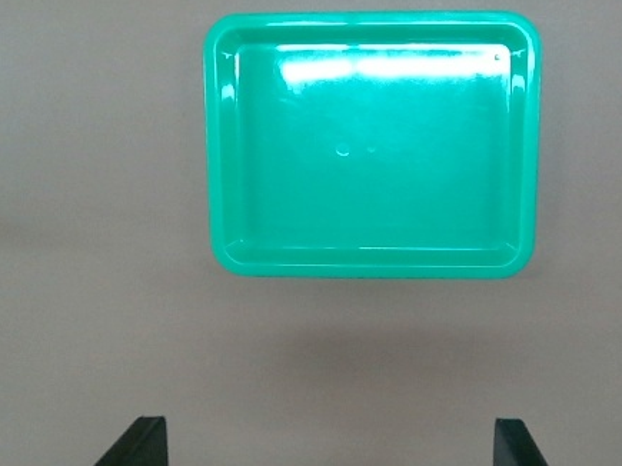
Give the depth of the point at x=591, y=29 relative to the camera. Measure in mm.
526 mm

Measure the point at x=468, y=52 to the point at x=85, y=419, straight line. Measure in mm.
596 mm

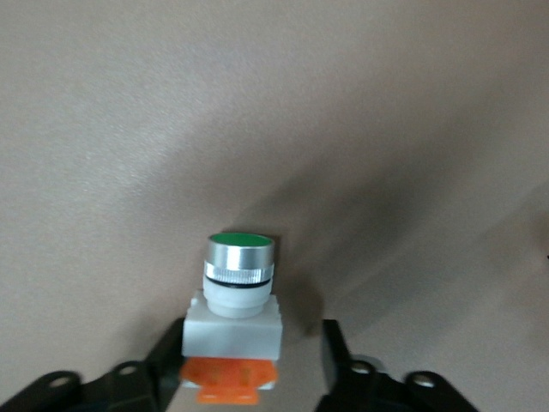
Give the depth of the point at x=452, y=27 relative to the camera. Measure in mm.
145 mm

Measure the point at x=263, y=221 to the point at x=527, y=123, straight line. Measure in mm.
132 mm

